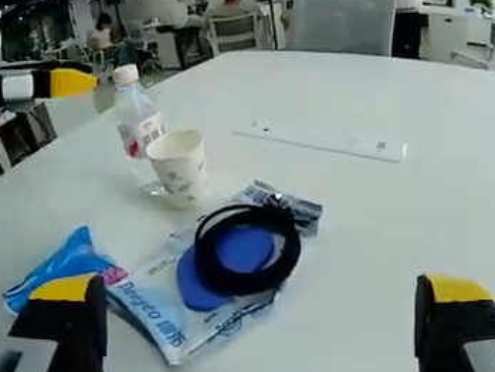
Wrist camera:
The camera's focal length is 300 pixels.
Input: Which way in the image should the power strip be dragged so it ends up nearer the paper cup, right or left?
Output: left
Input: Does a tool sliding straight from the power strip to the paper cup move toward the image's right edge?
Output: no
